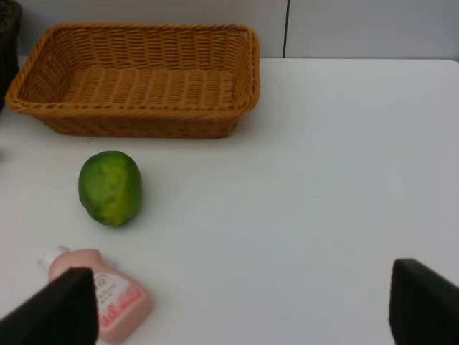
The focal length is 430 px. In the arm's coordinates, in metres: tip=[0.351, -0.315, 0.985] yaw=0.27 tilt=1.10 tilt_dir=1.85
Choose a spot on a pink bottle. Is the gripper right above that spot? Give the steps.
Pink bottle: at (108, 295)
Going straight down, the gripper lands: below the image
Gap right in the image ≈ -0.107 m
Gap up in the image ≈ 0.099 m
Image right, in the arm's axes = (cos(yaw), sin(yaw)) = (cos(0.27), sin(0.27)) = (0.964, 0.267)
Image up, in the arm's axes = (-sin(yaw), cos(yaw)) = (-0.267, 0.964)
Move = gap right × image right + gap up × image up = -0.107 × (0.964, 0.267) + 0.099 × (-0.267, 0.964) = (-0.130, 0.067) m
Goal = tip + move = (0.351, -0.315) + (-0.130, 0.067) = (0.221, -0.248) m
Distance to move = √((-0.130)² + 0.067²) = 0.146 m
Lined up (within 0.02 m)? 0.146 ≥ 0.02, so no
